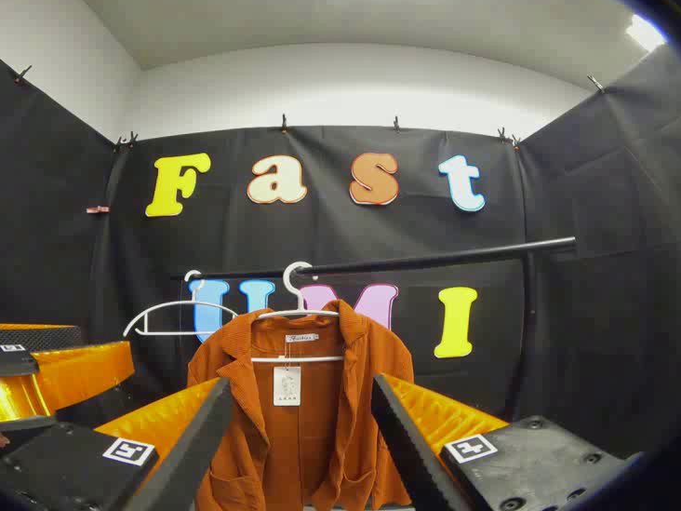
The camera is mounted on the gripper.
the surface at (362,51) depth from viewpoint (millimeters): 1742
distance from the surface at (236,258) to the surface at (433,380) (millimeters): 904
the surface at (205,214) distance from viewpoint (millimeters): 1069
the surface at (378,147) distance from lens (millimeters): 1222
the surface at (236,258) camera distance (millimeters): 1049
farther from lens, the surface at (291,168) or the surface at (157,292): surface at (291,168)
